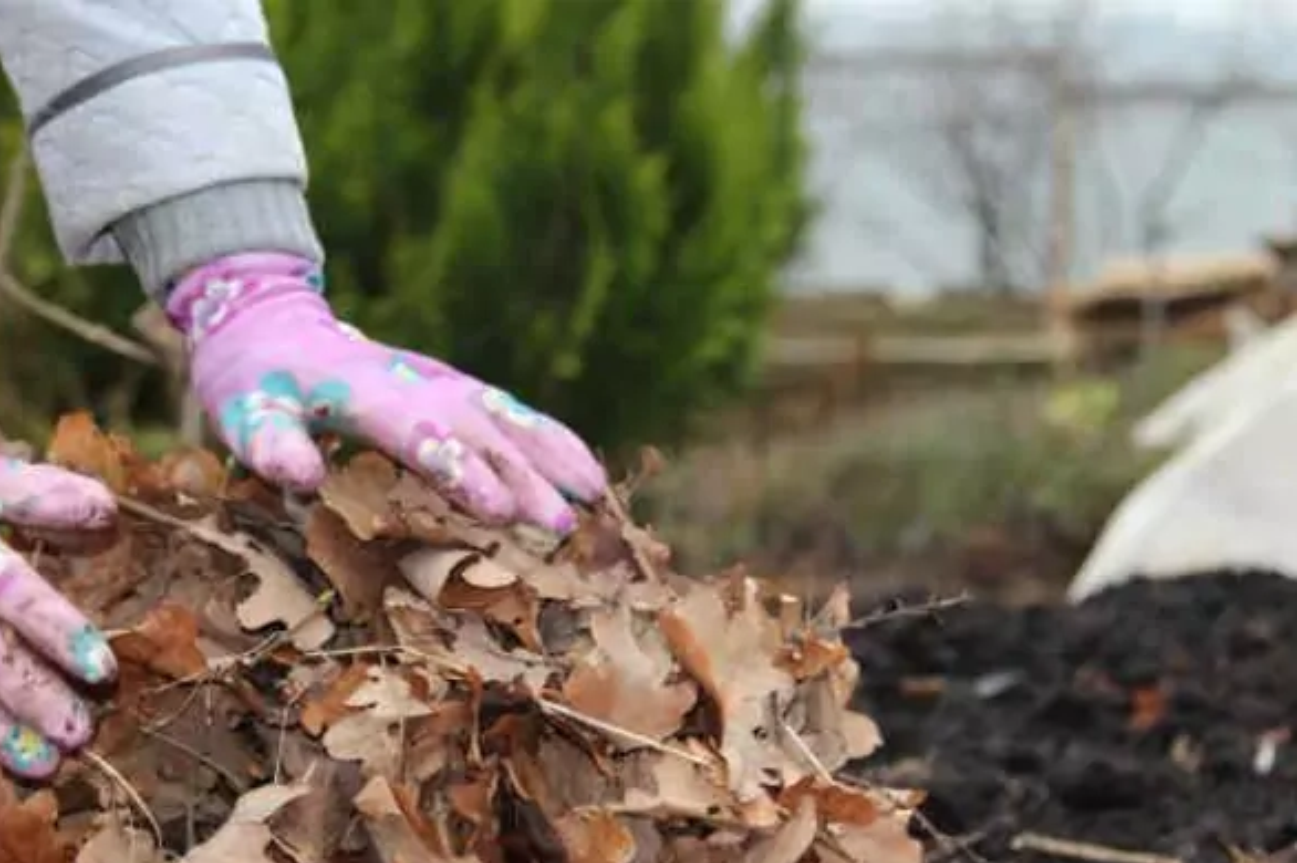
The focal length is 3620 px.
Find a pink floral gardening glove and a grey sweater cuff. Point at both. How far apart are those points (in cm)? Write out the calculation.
Pink floral gardening glove: pixel (361, 397), depth ≈ 147.3 cm
Grey sweater cuff: pixel (215, 229), depth ≈ 155.2 cm
Difference across the image ≈ 10.0 cm
Depth difference = 155.2 − 147.3 = 7.9 cm
Total distance = √(difference across the image² + depth difference²) = √(10.0² + 7.9²) = 12.7 cm
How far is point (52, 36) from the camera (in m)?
1.569
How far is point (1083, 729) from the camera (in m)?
2.263
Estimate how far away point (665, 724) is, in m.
1.374
